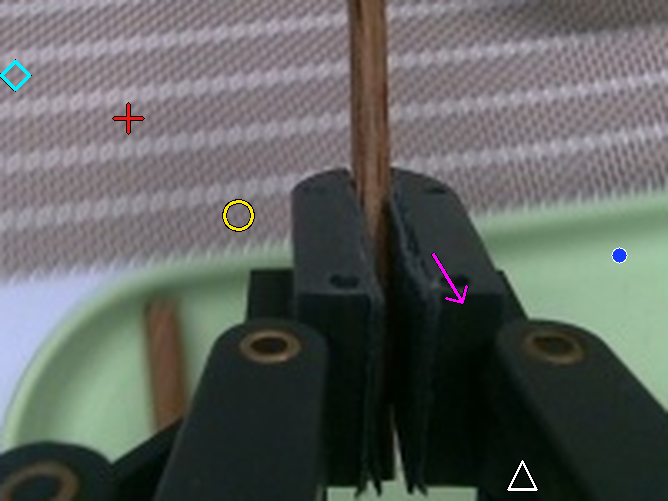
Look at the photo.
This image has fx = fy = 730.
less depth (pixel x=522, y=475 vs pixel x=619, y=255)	pixel x=522, y=475
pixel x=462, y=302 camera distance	8 cm
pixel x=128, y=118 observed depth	15 cm
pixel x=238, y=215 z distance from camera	15 cm
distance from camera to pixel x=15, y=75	16 cm
